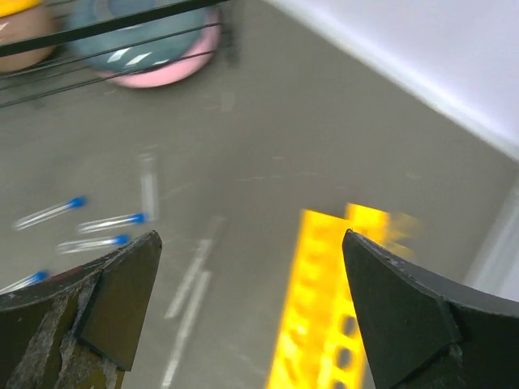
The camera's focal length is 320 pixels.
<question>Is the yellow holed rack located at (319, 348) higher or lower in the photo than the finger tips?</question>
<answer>lower</answer>
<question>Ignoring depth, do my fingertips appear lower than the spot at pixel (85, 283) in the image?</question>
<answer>no</answer>
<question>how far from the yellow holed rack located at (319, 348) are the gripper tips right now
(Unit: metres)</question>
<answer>0.296</answer>
